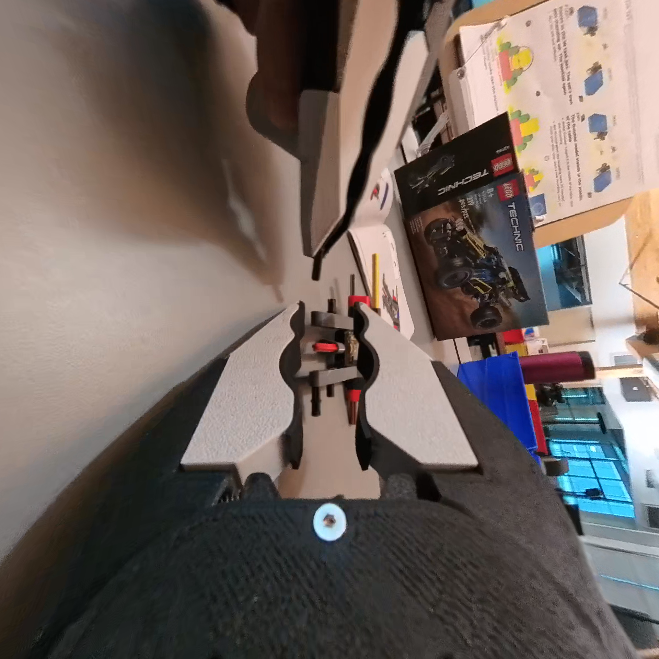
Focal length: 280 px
Question: Please report the distance between the lens and the surface at (x=615, y=60).
Answer: roughly 38.5 cm

Question: what depth is the surface at (x=182, y=178) at
Answer: roughly 11.7 cm

Question: How far back from the lens is the surface at (x=164, y=430)?
Answer: roughly 7.0 cm

Question: I want to know how far the surface at (x=164, y=430) is from the surface at (x=246, y=306).
Answer: roughly 7.3 cm

Question: Looking at this photo, what's the depth of the surface at (x=542, y=349)?
Answer: roughly 194.7 cm

Question: The surface at (x=182, y=178) and the surface at (x=239, y=103): distance?
Answer: roughly 7.4 cm

